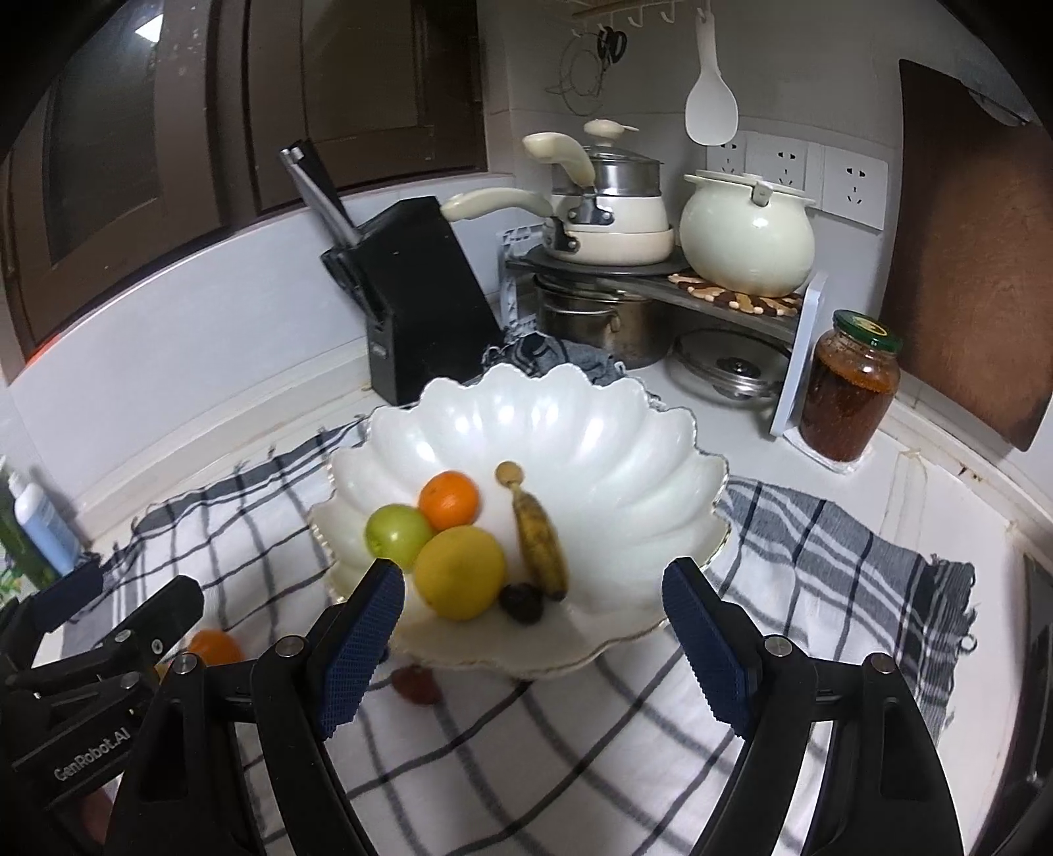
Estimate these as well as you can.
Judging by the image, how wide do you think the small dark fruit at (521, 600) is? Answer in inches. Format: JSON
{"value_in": 1}

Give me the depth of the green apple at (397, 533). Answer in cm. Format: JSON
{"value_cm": 25}

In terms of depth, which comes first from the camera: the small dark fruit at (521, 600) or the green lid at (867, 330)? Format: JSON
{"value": "small dark fruit"}

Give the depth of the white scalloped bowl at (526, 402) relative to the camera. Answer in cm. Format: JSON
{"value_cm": 37}

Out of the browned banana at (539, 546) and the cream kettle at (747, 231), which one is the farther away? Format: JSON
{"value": "cream kettle"}

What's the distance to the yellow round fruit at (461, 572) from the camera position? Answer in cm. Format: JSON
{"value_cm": 22}

